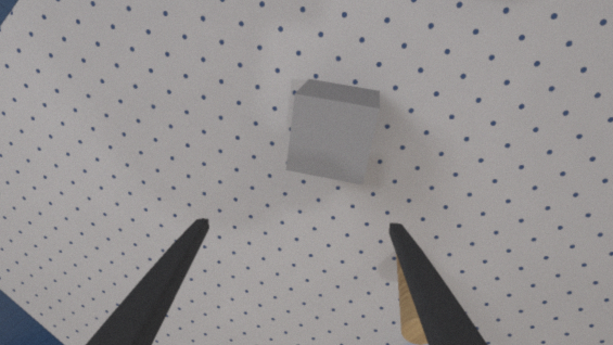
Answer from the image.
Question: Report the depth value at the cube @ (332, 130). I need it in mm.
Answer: 184 millimetres.

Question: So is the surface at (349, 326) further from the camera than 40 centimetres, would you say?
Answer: No.

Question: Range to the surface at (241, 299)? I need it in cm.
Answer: 29.7 centimetres.

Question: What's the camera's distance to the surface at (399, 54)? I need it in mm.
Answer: 203 millimetres.

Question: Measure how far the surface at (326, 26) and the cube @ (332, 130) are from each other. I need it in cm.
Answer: 6.2 centimetres.

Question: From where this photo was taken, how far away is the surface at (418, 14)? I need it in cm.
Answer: 19.3 centimetres.

